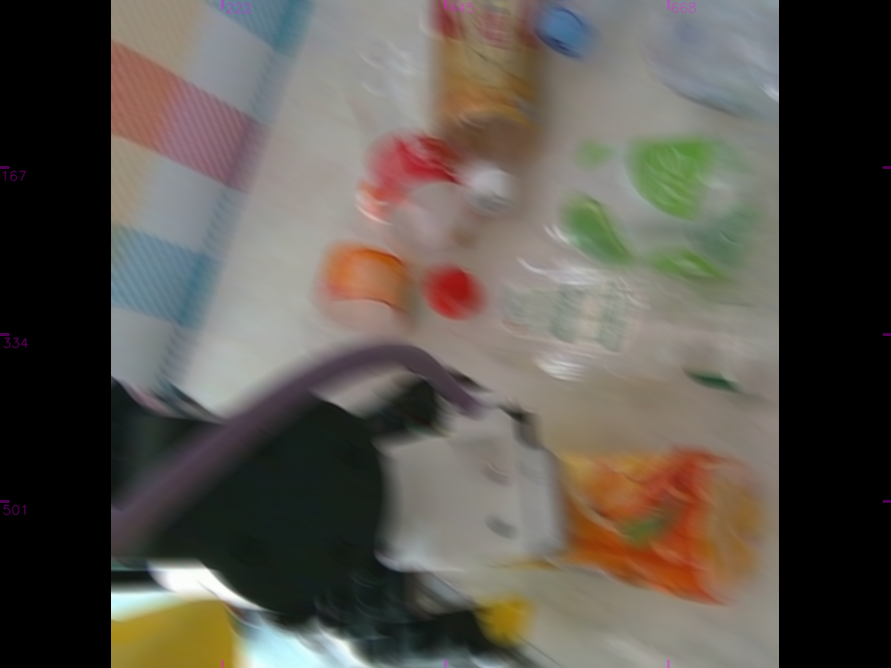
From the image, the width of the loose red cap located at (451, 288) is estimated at 1.2 inches.
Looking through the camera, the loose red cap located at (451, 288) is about 15.5 inches away.
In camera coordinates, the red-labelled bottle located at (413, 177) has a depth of 16.5 inches.
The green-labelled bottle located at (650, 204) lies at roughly 11.7 inches from the camera.
